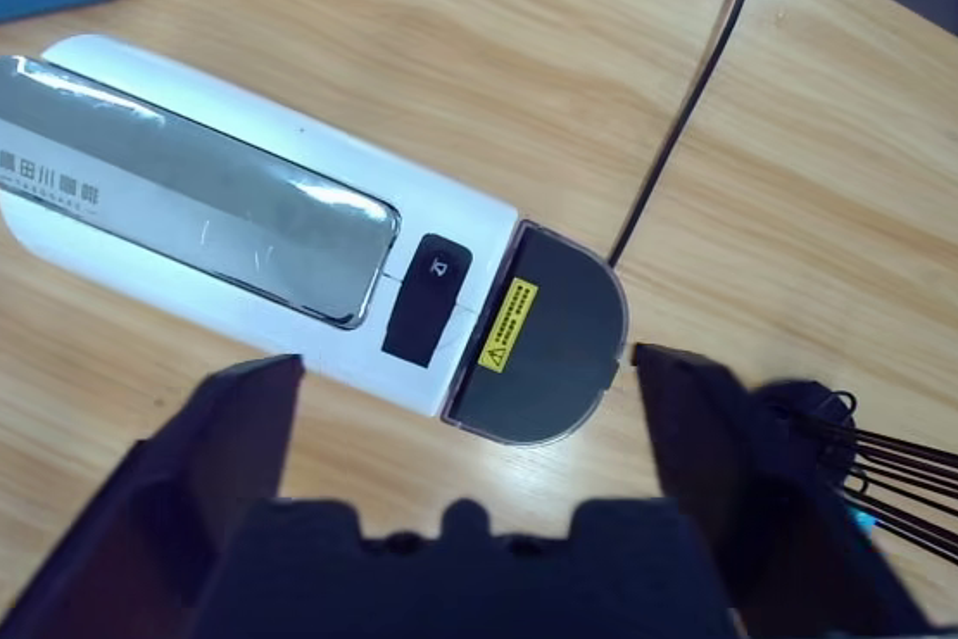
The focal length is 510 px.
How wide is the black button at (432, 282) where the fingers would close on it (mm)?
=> 20 millimeters
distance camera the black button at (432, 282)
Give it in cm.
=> 18.9 centimeters
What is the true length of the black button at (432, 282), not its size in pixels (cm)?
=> 4.8 centimeters
